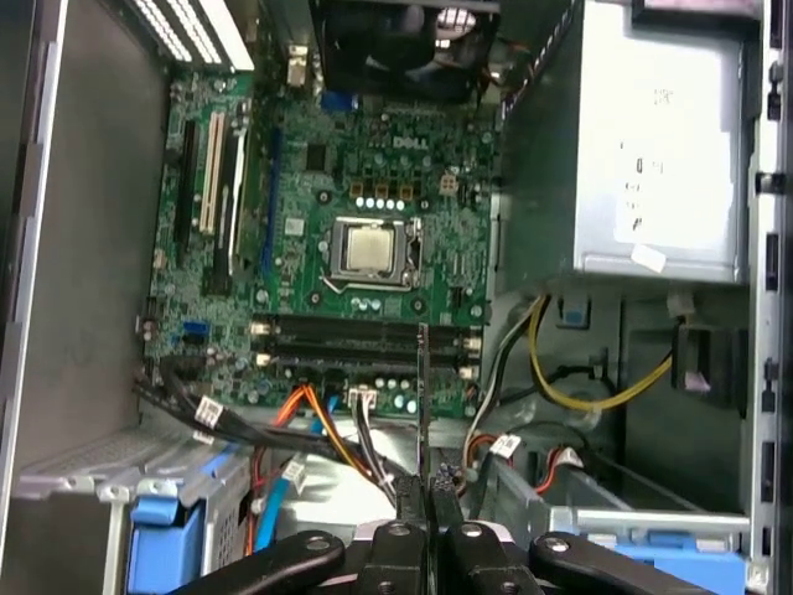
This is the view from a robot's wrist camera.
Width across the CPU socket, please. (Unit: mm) Approximately 65 millimeters.
